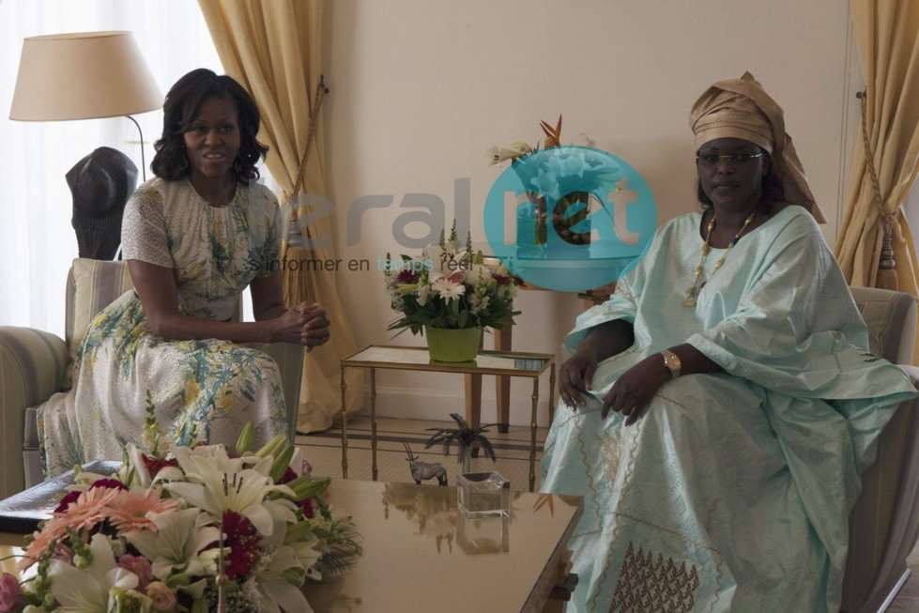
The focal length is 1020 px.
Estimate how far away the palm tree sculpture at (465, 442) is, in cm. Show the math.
Edges: (425, 447), (493, 447)
Physical size ≈ 19.4 cm
Size in the image = 493 − 425 = 68 px
Distance = focal length × physical size / size in the image = 1020 × 19.4 / 68 = 291.0 cm
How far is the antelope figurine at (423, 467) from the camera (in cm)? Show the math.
Edges: (403, 443), (447, 485)
Physical size ≈ 15.3 cm
Size in the image = √((447 − 403)² + (485 − 443)²) = 61 px
Distance = focal length × physical size / size in the image = 1020 × 15.3 / 61 = 255.8 cm
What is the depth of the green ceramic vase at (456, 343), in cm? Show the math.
Edges: (425, 335), (481, 336)
Physical size ≈ 17.4 cm
Size in the image = √((481 − 425)² + (336 − 335)²) = 56 px
Distance = focal length × physical size / size in the image = 1020 × 17.4 / 56 = 316.9 cm
